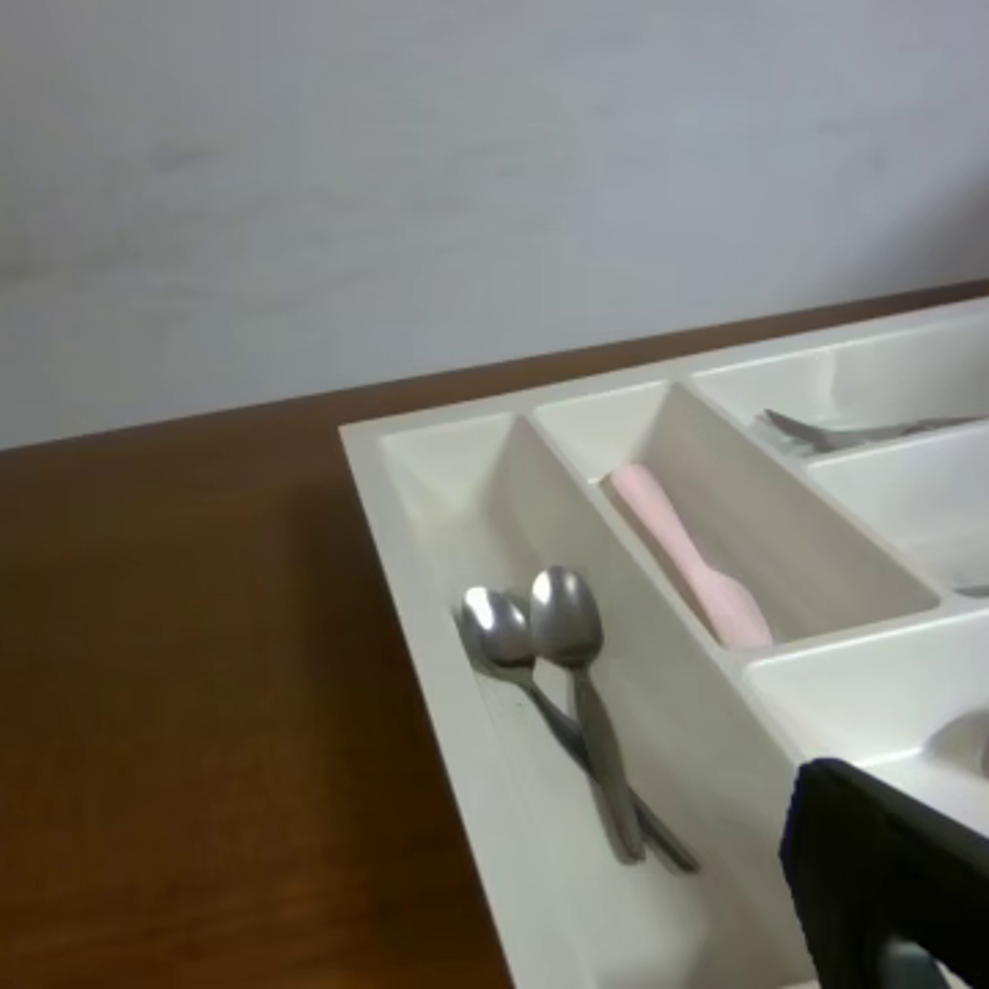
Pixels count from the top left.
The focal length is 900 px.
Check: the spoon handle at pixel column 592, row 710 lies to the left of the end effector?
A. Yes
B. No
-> B.
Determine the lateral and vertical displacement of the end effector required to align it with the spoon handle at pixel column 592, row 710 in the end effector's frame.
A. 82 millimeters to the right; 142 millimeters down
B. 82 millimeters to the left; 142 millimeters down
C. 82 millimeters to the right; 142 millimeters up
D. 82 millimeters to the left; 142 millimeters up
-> A.
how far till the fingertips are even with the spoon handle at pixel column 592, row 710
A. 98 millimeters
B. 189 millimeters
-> B.
